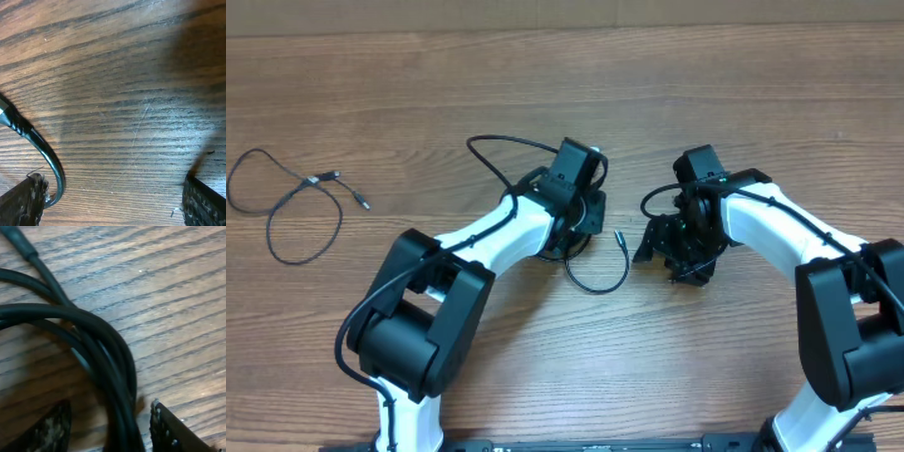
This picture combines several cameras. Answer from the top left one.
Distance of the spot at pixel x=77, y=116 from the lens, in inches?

3.7 in from the camera.

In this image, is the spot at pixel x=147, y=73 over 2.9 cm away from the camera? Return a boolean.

True

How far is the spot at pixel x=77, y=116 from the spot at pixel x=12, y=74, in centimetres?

The distance is about 3.5 cm.

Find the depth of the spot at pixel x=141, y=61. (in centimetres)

Looks like 7.0 cm.

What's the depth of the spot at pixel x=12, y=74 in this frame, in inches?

Roughly 3.7 in from the viewpoint.

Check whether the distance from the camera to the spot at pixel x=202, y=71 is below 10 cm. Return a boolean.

True

